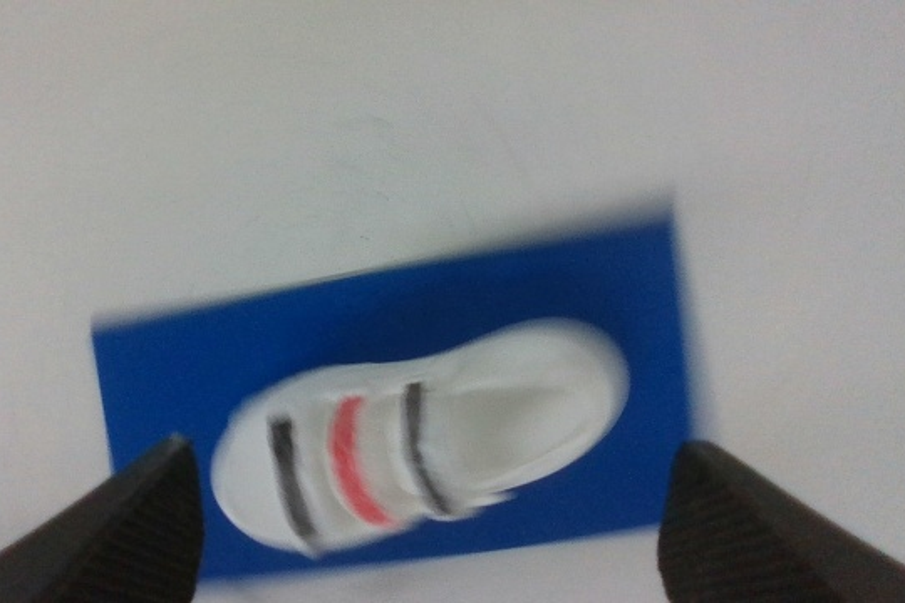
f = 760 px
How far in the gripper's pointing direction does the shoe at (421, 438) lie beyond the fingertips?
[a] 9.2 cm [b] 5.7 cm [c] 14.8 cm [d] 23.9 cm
[a]
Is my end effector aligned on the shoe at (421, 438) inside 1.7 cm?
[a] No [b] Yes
[a]
